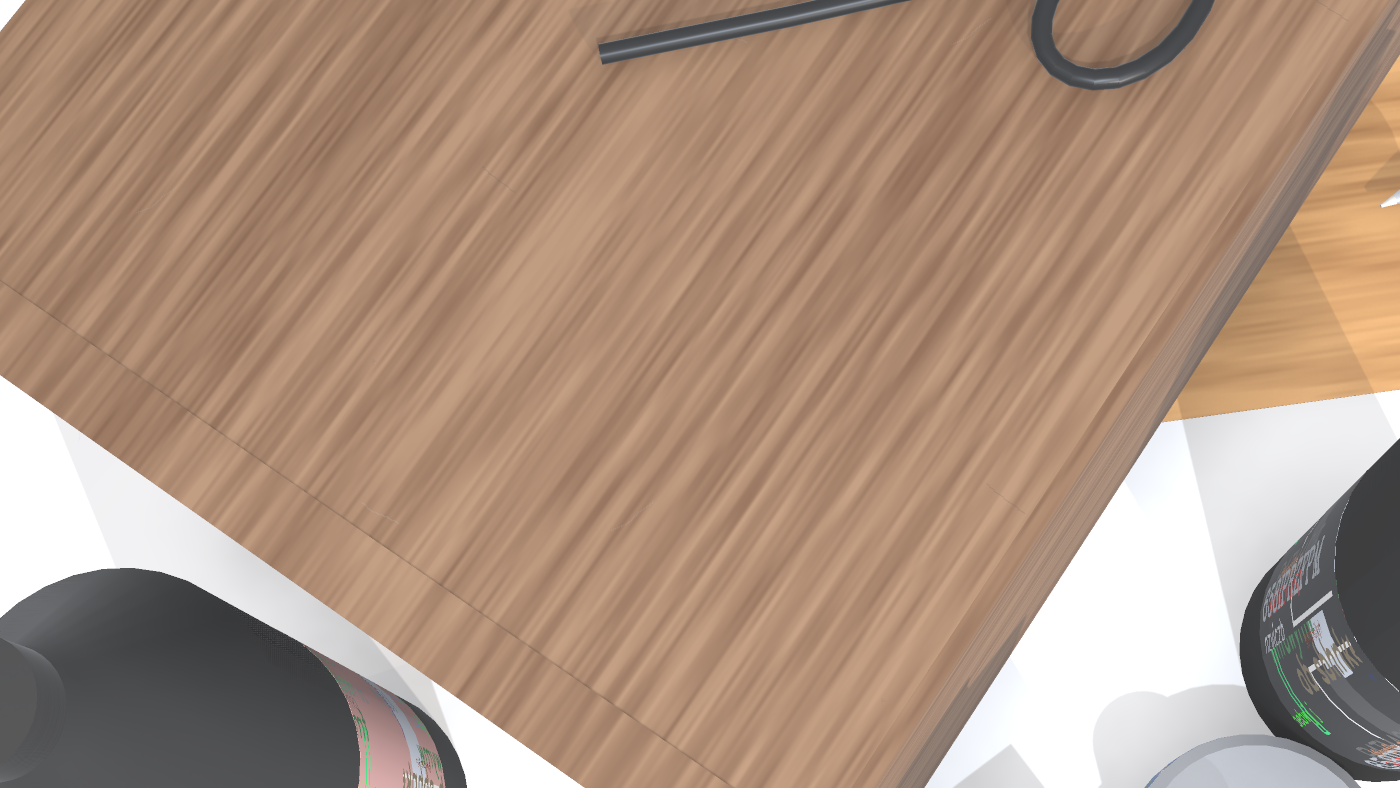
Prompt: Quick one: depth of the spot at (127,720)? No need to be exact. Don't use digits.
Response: eighteen inches

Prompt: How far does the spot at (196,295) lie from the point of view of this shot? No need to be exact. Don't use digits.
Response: eighteen inches

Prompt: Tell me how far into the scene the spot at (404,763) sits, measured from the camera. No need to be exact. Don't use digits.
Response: twenty-four inches

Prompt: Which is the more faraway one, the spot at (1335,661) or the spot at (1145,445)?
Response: the spot at (1145,445)

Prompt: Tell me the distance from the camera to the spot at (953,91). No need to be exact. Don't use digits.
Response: eighteen inches

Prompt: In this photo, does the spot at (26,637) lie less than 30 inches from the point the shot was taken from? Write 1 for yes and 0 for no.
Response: 1

